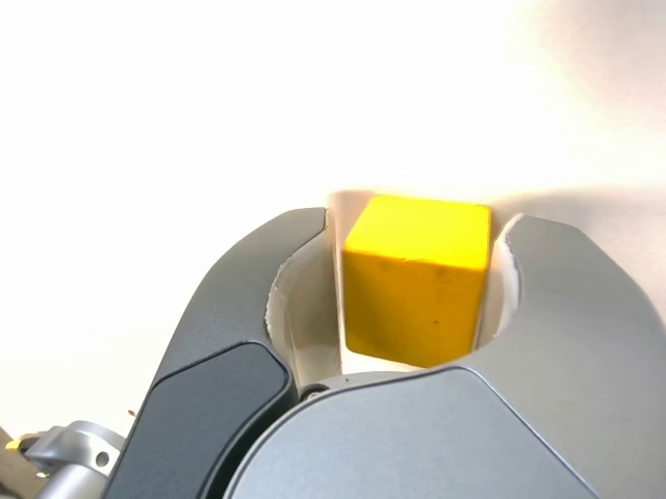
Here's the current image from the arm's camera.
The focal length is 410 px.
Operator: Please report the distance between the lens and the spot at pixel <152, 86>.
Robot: approx. 0.157 metres
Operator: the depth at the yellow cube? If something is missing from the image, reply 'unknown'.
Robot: approx. 0.111 metres
